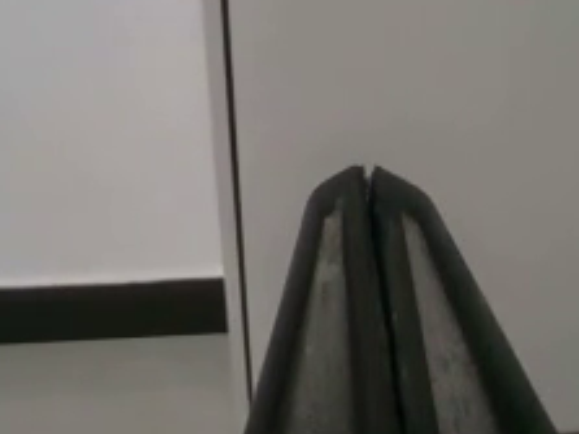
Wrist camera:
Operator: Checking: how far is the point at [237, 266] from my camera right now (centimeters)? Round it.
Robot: Approximately 45 centimeters.
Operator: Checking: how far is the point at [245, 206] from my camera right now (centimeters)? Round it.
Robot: Approximately 43 centimeters.
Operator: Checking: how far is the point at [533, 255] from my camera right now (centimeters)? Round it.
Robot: Approximately 48 centimeters.
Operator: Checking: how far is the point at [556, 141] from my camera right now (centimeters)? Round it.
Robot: Approximately 43 centimeters.
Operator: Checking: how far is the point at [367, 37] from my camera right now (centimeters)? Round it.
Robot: Approximately 39 centimeters.
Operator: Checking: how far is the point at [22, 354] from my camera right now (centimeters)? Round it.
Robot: Approximately 80 centimeters.
